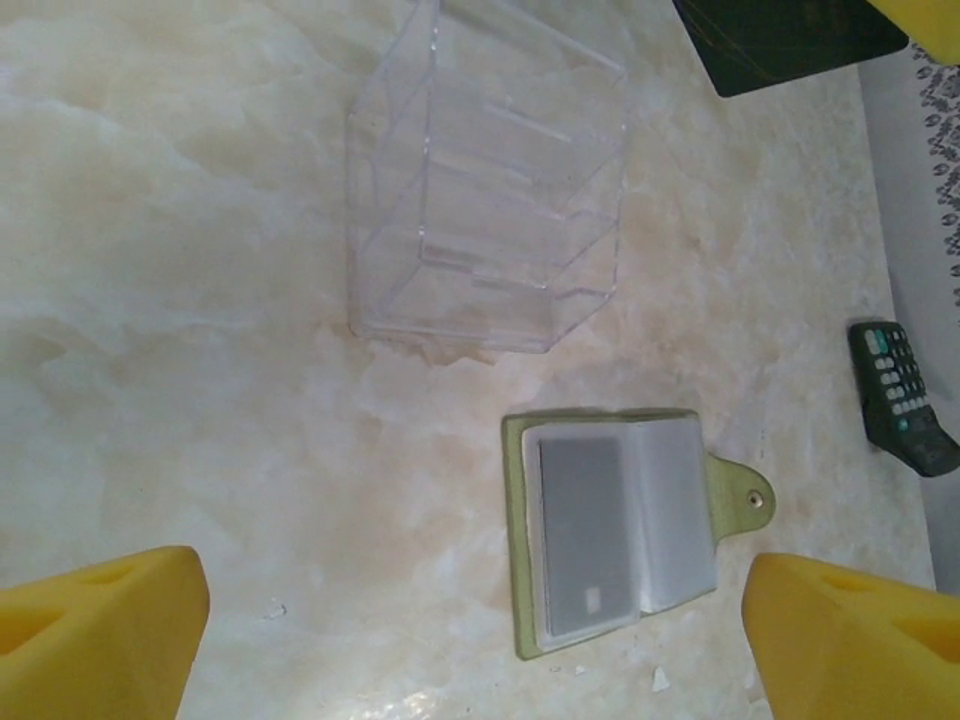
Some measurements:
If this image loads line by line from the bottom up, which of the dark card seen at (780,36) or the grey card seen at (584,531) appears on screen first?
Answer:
the grey card
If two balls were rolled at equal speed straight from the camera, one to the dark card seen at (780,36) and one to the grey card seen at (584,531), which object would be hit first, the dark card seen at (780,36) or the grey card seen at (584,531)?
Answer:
the dark card
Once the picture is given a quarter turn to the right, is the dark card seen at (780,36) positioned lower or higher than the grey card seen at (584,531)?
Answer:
lower
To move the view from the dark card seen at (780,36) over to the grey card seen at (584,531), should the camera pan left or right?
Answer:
left
